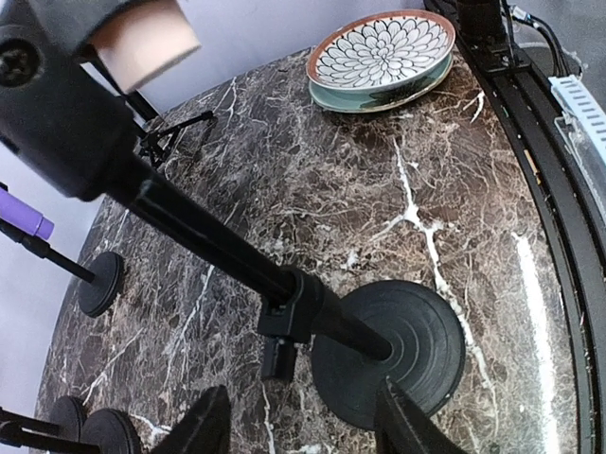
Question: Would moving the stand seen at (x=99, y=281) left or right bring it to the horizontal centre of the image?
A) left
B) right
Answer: B

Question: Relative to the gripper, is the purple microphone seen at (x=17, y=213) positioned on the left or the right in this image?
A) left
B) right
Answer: A

